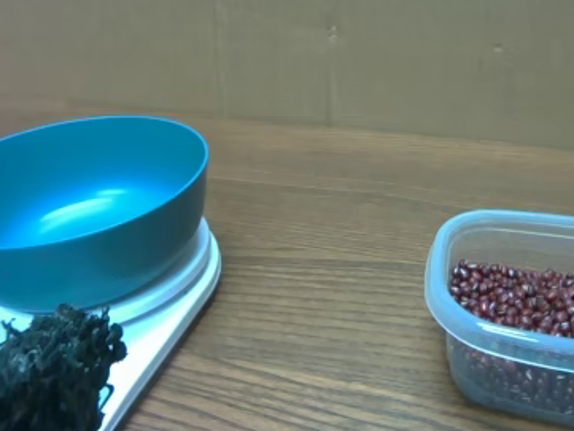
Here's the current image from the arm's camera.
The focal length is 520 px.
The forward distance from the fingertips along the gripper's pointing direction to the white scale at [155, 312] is 17.3 centimeters.
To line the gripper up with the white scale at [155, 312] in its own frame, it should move 12.8 centimeters to the left and 15.3 centimeters down.
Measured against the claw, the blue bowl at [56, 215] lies left.
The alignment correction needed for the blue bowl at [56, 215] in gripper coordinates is 22.5 centimeters to the left and 13.0 centimeters down.
